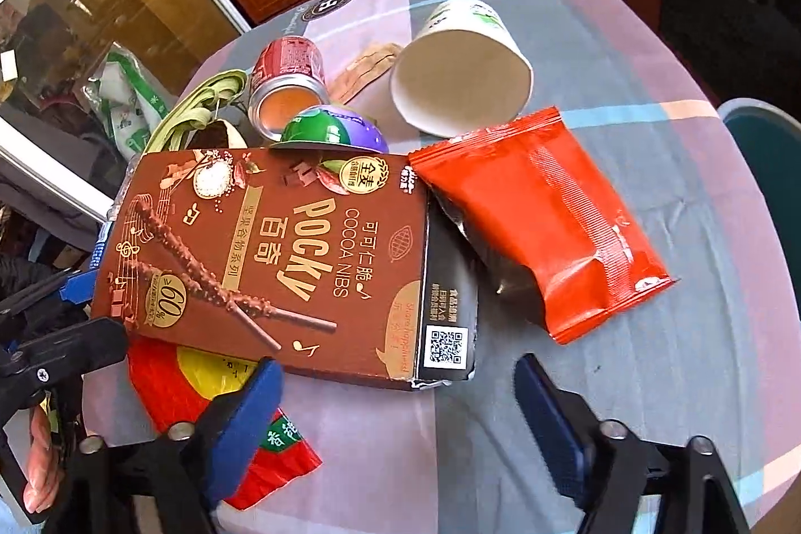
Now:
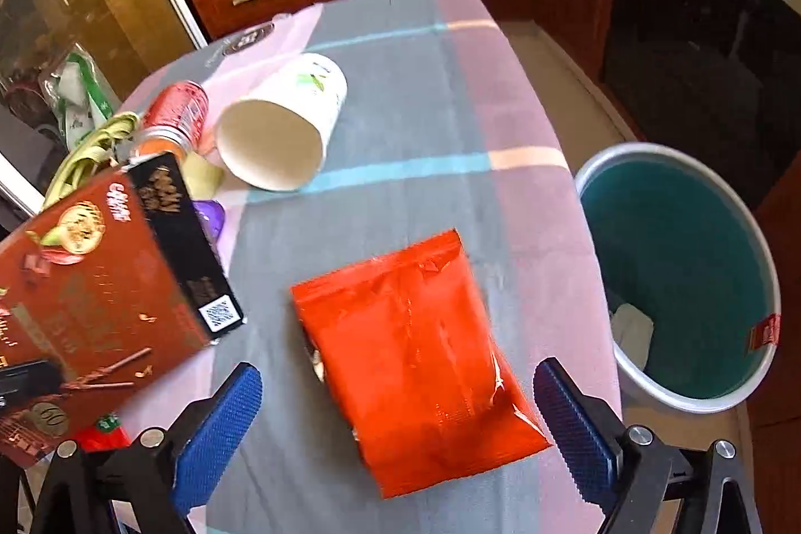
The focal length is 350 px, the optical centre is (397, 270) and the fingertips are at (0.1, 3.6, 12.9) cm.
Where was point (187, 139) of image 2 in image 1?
[323, 88]
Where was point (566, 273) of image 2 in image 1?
[752, 214]
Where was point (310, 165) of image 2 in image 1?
[504, 107]
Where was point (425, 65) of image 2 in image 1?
[554, 18]
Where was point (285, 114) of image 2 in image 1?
[487, 48]
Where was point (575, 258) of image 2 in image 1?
[755, 200]
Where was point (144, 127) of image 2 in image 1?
[263, 80]
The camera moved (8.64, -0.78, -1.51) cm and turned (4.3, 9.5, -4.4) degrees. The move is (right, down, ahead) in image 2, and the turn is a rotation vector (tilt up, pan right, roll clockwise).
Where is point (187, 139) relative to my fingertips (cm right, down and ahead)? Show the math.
Match in image 1: (323, 88)
Lens distortion: too large to triangulate
Depth by eye ≈ 21.7 cm
Right of the camera ≈ -16.0 cm
Down from the camera ≈ -10.0 cm
From the fingertips = (right, down, depth) − fingertips = (-16.0, -10.0, 21.7) − (0.1, 3.6, 12.9) = (-16.1, -13.6, 8.8) cm
Between the fingers? no
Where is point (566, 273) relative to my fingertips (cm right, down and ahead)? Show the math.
Match in image 1: (752, 214)
Lens distortion: too large to triangulate
Depth by eye ≈ 15.6 cm
Right of the camera ≈ 8.2 cm
Down from the camera ≈ 0.2 cm
From the fingertips = (right, down, depth) − fingertips = (8.2, 0.2, 15.6) − (0.1, 3.6, 12.9) = (8.1, -3.4, 2.7) cm
Between the fingers? no
